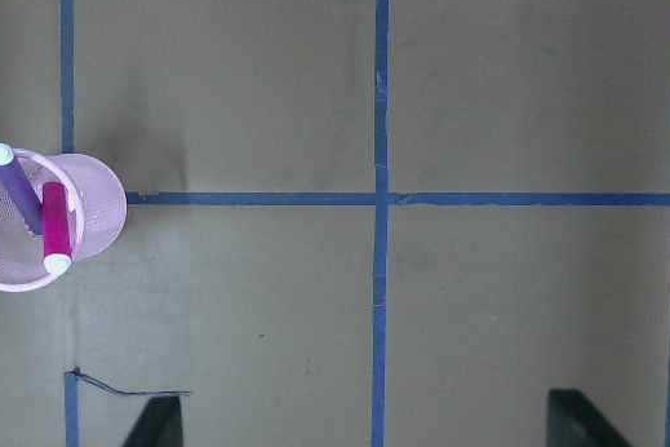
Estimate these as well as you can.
Vertical direction from the tool axis to the pink pen located at x=53, y=215 in wrist view: Up.
sideways offset of the pink pen located at x=53, y=215 from fingertips: Left: 18cm.
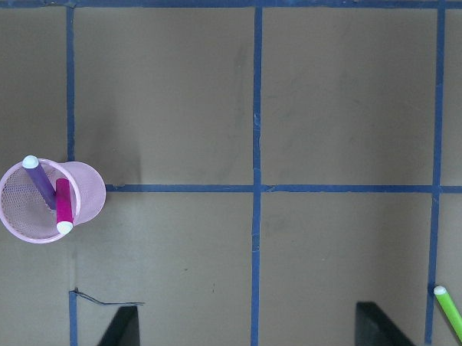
sideways offset of the pink pen from fingertips: Left: 18cm.
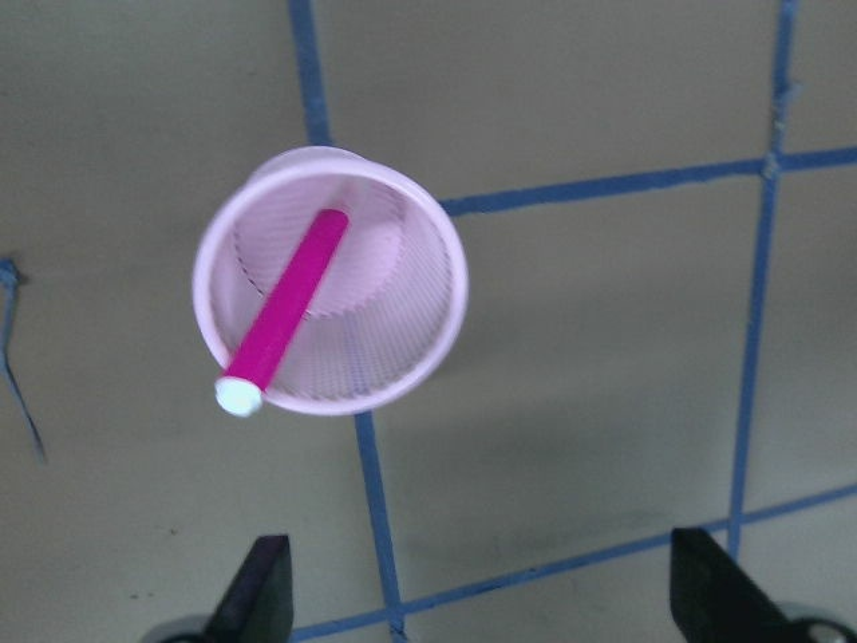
sideways offset of the pink pen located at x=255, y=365 from fingertips: Left: 7cm.
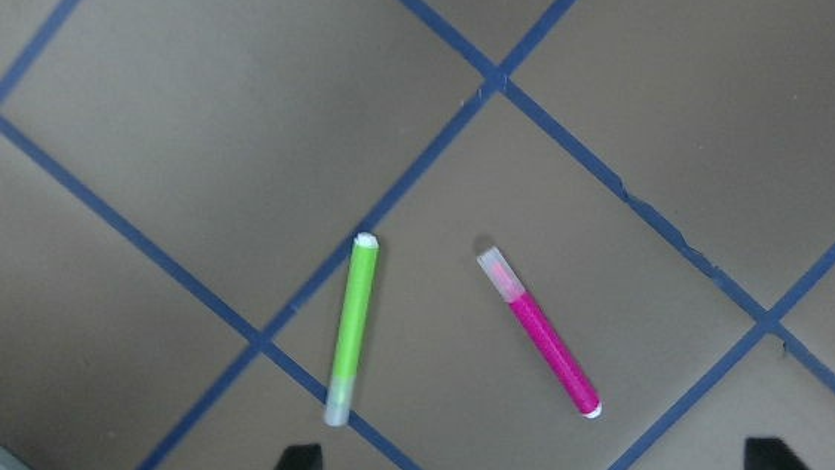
sideways offset of the pink pen from fingertips: Right: 4cm.
